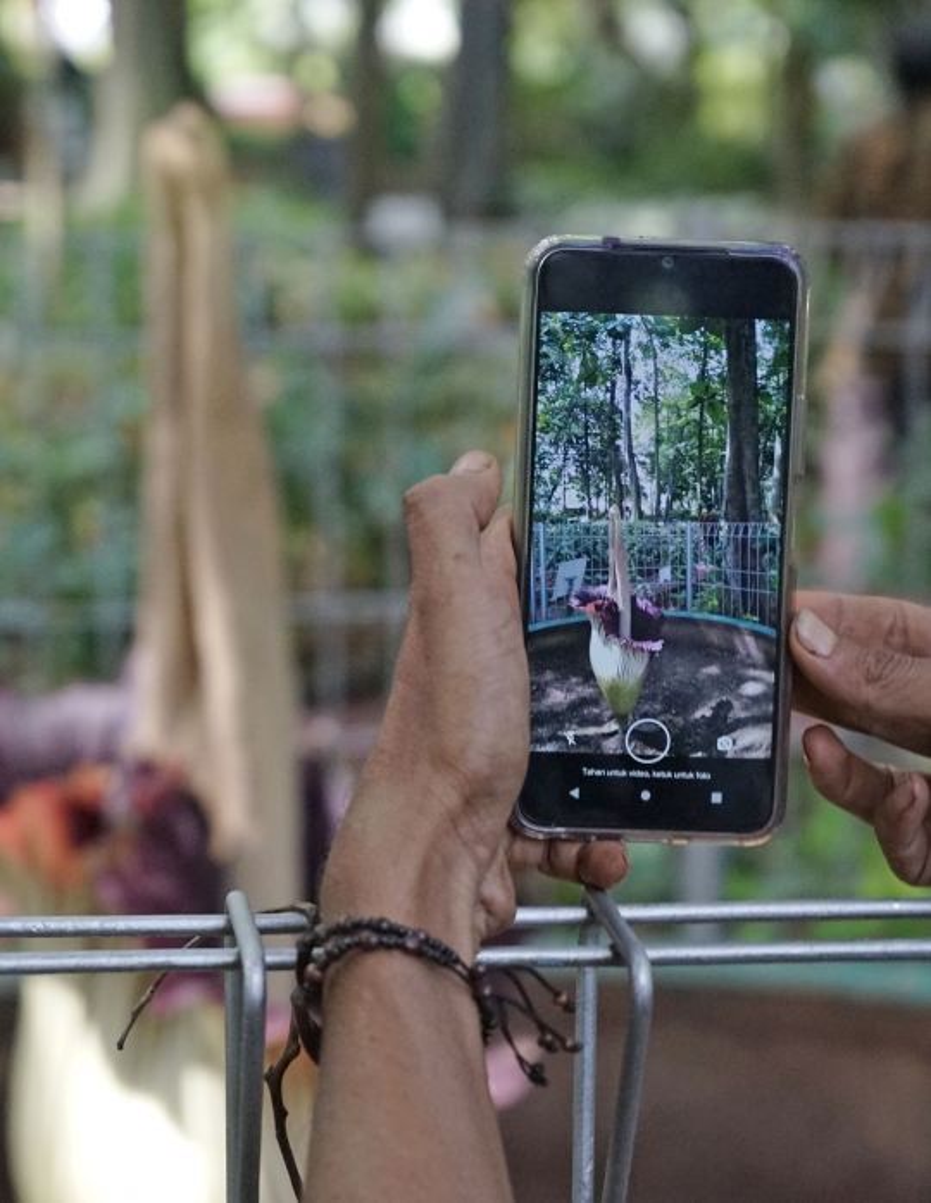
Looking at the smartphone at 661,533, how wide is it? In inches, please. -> approx. 3.0 in
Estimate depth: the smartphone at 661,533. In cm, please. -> approx. 68.4 cm
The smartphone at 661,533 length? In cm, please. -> approx. 16.3 cm
